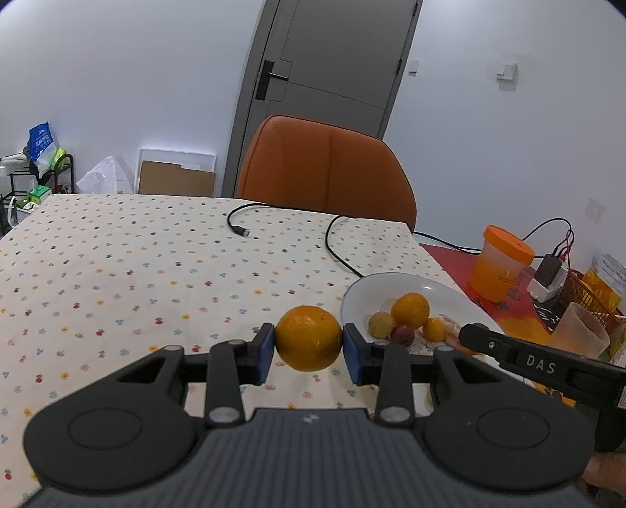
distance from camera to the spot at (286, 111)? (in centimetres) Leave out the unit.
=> 146.3
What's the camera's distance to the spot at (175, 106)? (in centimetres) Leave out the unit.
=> 129.9
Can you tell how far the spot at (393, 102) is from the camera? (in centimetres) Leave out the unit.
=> 154.4
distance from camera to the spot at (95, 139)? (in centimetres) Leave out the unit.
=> 123.4
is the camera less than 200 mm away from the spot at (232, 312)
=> no
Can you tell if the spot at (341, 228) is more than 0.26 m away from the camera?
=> yes
